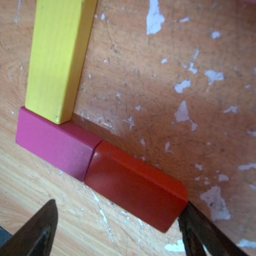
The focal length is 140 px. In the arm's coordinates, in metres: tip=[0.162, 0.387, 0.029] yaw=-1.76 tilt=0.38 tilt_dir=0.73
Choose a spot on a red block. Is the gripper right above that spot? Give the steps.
Red block: at (136, 188)
Where the gripper would land: (118, 206)
Error right in the picture ≈ 0.011 m
Error up in the picture ≈ 0.015 m
Picture right, in the arm's axes = (cos(yaw), sin(yaw)) = (cos(-1.76), sin(-1.76)) = (-0.188, -0.982)
Picture up, in the arm's axes = (-sin(yaw), cos(yaw)) = (0.982, -0.188)
Move = error right × picture right + error up × picture up = 0.011 × (-0.188, -0.982) + 0.015 × (0.982, -0.188) = (0.013, -0.014) m
New position = tip + move = (0.162, 0.387) + (0.013, -0.014) = (0.175, 0.373) m
Length of the move = √(0.013² + (-0.014)²) = 0.019 m
Lined up (within 0.02 m)? 0.019 < 0.02, so yes
